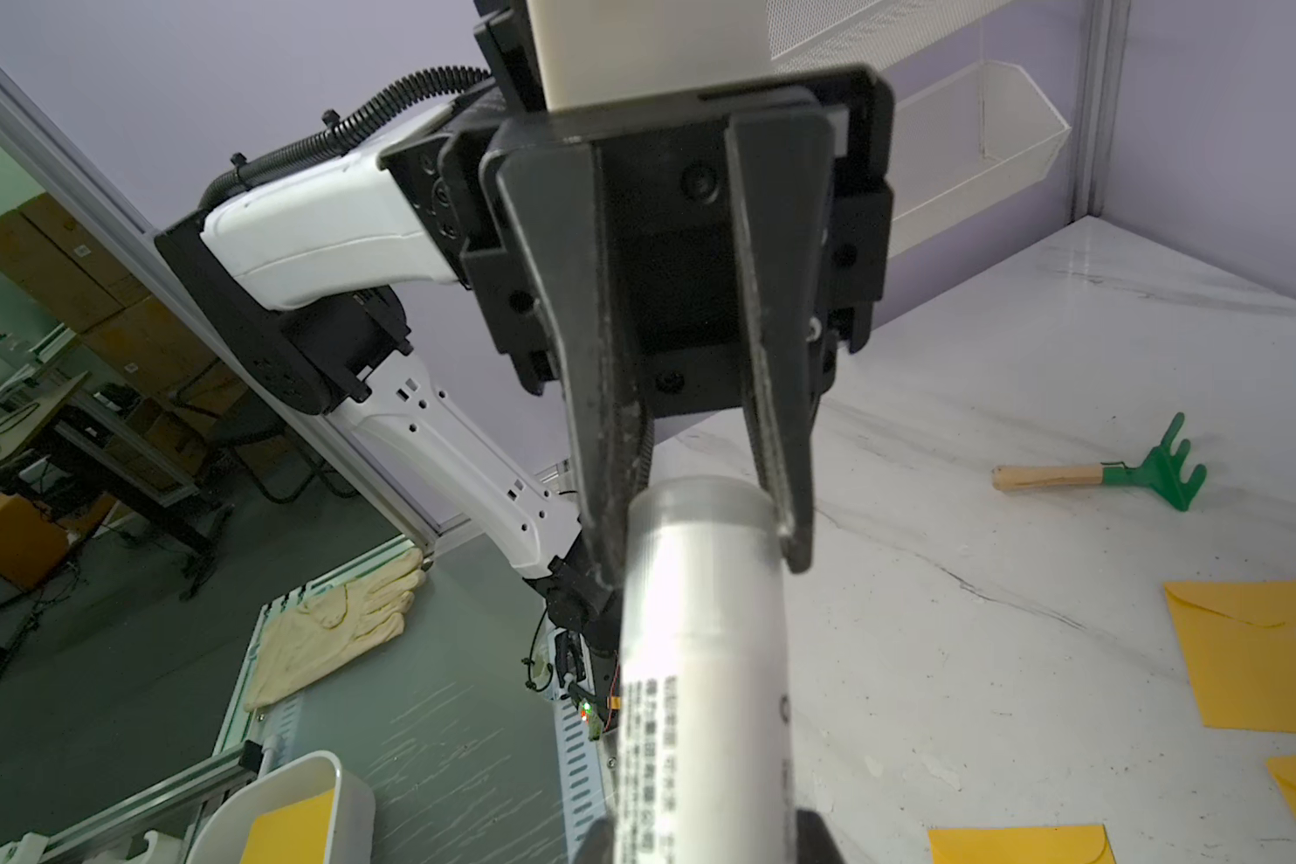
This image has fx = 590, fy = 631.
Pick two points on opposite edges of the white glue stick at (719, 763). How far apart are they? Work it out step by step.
Physical size ≈ 2.3 cm
Edge pixels: (618, 763), (790, 763)
Size in the image = 790 - 618 = 172 px
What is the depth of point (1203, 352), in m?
0.580
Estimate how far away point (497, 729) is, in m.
0.608
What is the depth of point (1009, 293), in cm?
73.6
